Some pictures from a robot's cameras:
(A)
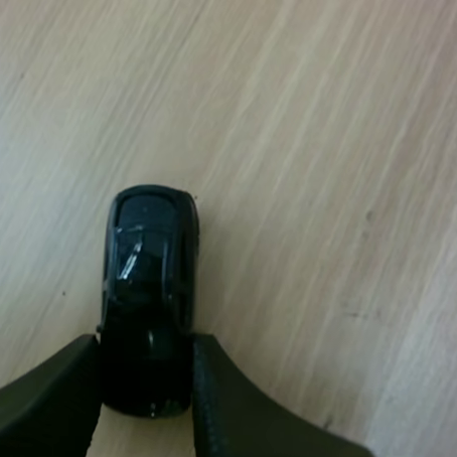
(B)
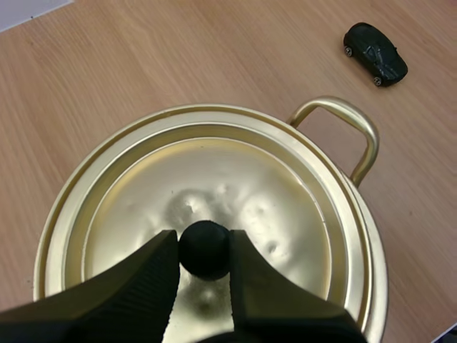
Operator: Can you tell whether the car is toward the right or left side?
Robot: Right.
